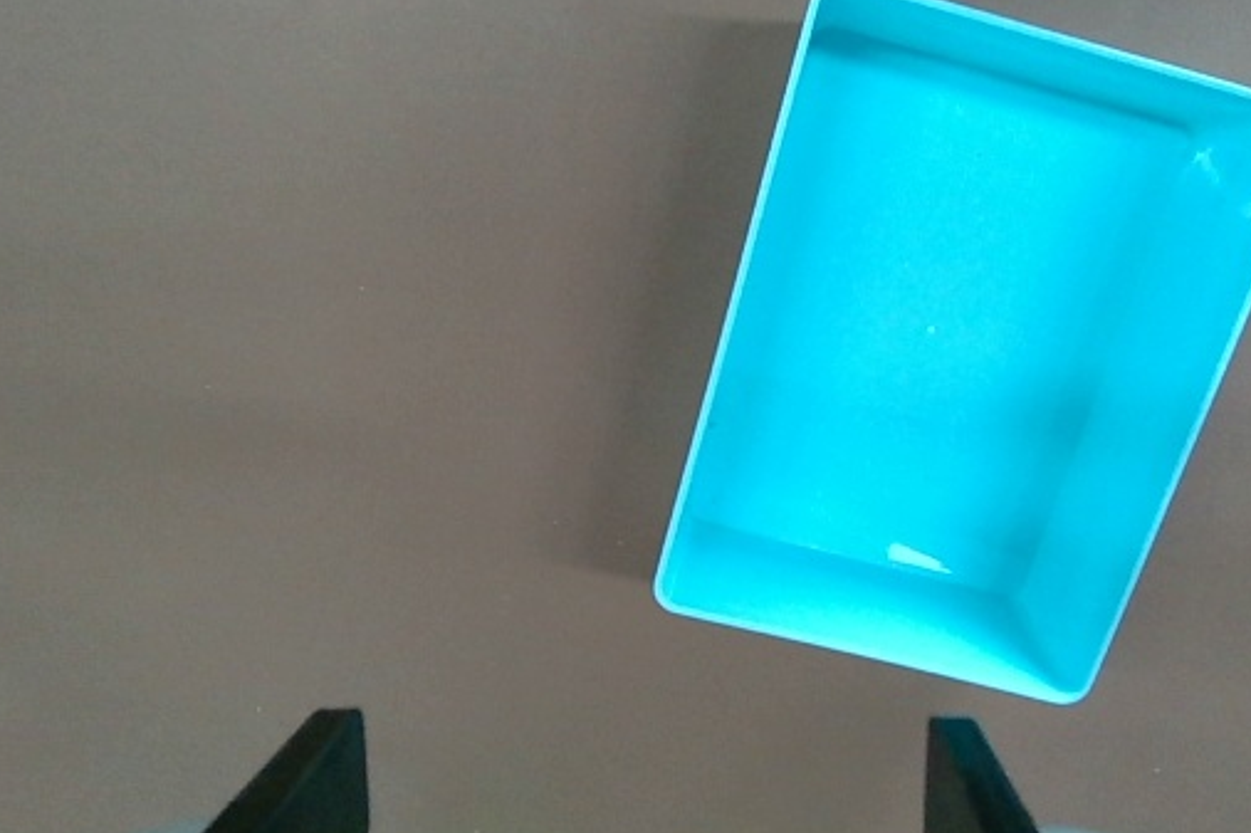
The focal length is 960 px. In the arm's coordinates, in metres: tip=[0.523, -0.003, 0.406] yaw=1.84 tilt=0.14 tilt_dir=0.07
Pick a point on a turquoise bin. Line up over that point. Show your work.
Turquoise bin: at (1017, 226)
Spot straight below the gripper: (709, 319)
Error right in the image ≈ 0.174 m
Error up in the image ≈ 0.052 m
Image right, in the arm's axes = (cos(yaw), sin(yaw)) = (cos(1.84), sin(1.84)) = (-0.266, 0.964)
Image up, in the arm's axes = (-sin(yaw), cos(yaw)) = (-0.964, -0.266)
Move = error right * image right + error up * image up = 0.174 * (-0.266, 0.964) + 0.052 * (-0.964, -0.266) = (-0.096, 0.154) m
Target = tip + move = (0.523, -0.003) + (-0.096, 0.154) = (0.427, 0.151) m
Distance to move = sqrt((-0.096)^2 + 0.154^2) = 0.181 m
Lined up already (within 0.02 m)? 0.181 >= 0.02, so no
